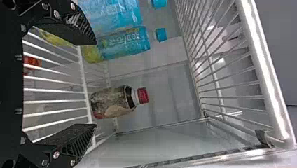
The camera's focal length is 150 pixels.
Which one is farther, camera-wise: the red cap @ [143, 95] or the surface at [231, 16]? the surface at [231, 16]
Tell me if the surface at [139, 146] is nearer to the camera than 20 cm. No
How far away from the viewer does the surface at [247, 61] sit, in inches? About 19.5 in.
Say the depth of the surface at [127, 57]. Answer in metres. It's roughly 0.517 m from the lens.
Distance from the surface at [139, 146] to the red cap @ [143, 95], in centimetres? Around 10.5 cm.
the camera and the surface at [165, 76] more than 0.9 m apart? No
